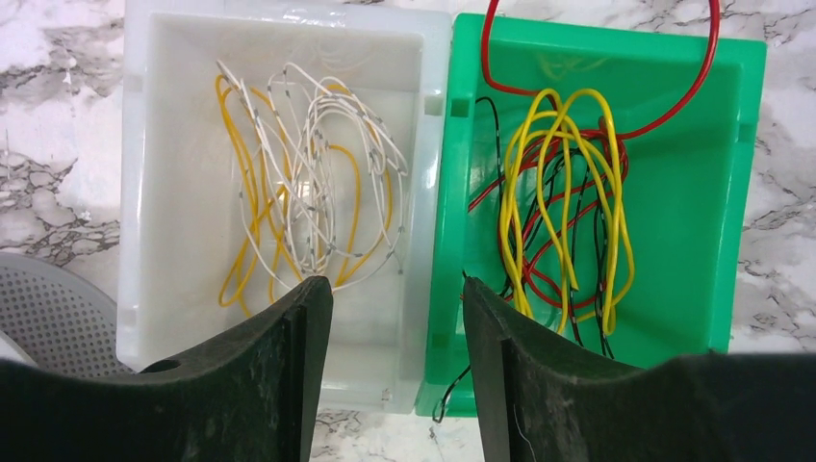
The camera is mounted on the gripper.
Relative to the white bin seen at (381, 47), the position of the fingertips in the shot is lower.
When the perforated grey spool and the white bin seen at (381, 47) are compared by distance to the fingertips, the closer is the white bin.
